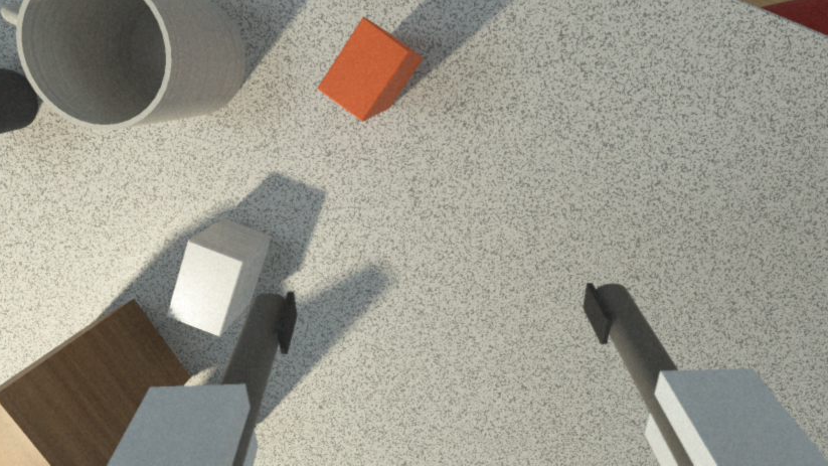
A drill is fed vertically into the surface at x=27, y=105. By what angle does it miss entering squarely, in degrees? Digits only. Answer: 85
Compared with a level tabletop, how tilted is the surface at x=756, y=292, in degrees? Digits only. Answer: 0
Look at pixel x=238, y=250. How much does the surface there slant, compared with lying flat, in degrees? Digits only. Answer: 90
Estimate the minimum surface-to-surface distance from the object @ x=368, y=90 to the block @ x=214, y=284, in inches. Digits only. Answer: 5
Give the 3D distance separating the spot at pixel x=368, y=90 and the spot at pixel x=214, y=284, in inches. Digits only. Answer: 8
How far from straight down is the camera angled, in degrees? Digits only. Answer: 17
